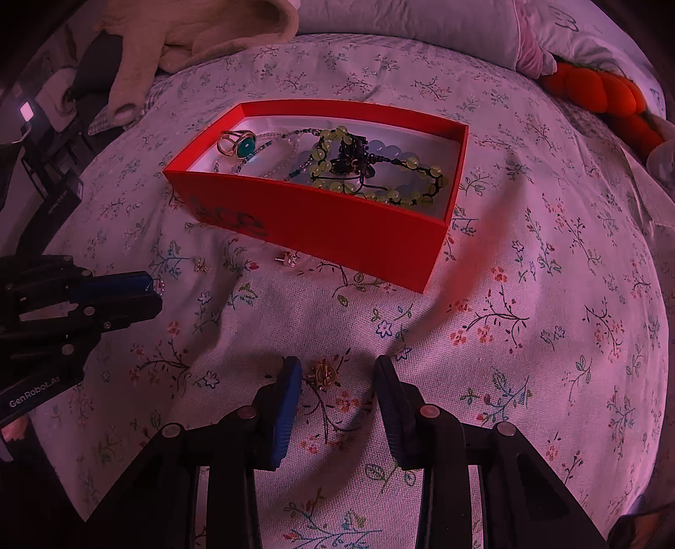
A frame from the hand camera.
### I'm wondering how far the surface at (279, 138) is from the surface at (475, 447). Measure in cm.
It's about 20.2 centimeters.

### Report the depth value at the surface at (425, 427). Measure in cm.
Roughly 7.1 centimeters from the viewpoint.

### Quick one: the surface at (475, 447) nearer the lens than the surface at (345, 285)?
Yes

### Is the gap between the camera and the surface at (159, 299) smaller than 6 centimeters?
No

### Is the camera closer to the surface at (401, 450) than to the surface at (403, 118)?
Yes

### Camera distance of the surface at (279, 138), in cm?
About 15.6 centimeters from the camera.

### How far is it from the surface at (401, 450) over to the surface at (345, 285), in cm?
~9.1 centimeters

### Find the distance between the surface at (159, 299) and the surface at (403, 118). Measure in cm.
~18.4 centimeters

